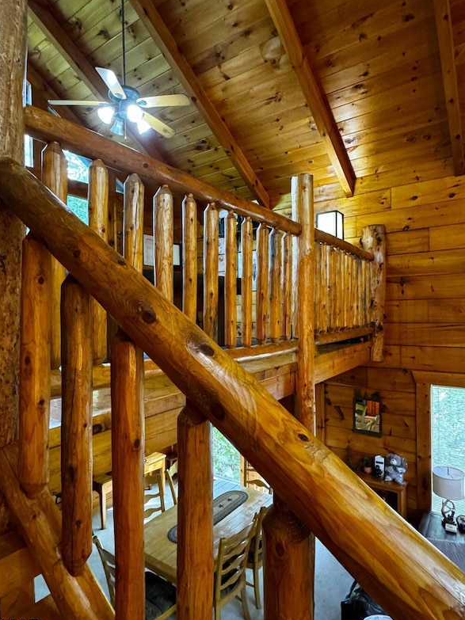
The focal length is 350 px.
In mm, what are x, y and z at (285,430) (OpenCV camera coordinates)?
(75, 171, 495)

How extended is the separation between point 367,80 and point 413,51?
371mm

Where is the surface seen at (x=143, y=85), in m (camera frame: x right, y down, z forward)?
(-0.97, -2.44, 3.90)

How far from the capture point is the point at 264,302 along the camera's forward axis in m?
1.96

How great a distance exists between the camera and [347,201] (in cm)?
402

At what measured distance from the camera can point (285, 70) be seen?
10.6ft

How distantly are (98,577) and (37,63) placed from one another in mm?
5751

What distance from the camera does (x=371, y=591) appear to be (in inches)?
15.4

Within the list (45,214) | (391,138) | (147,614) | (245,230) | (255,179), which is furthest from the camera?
(255,179)

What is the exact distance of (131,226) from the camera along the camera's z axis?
1.25 m

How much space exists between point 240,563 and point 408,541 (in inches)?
121

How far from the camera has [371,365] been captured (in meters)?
3.88

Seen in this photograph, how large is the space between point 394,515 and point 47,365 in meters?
0.77

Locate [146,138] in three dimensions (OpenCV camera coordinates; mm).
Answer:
(-1075, -2149, 4452)

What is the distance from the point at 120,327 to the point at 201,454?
265 millimetres

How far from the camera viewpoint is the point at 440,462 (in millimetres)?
3543

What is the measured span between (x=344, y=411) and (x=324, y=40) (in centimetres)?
364

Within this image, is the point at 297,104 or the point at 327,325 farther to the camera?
the point at 297,104

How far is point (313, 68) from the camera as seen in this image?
3147 millimetres

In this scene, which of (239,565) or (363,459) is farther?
(363,459)

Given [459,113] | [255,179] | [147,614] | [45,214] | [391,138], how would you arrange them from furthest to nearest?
[255,179] > [391,138] > [459,113] > [147,614] > [45,214]

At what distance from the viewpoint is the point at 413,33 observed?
9.10ft

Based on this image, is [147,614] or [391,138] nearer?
[147,614]
